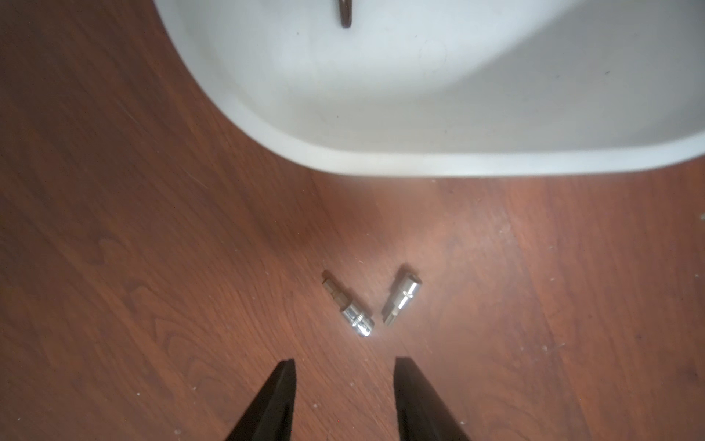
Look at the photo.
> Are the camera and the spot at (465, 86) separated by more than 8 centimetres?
Yep.
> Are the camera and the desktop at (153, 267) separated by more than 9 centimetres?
Yep.
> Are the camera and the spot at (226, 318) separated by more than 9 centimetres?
Yep.
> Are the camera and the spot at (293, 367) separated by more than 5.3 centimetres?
Yep.
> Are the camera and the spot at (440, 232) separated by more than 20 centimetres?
Nope.
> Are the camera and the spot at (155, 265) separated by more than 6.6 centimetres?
Yep.
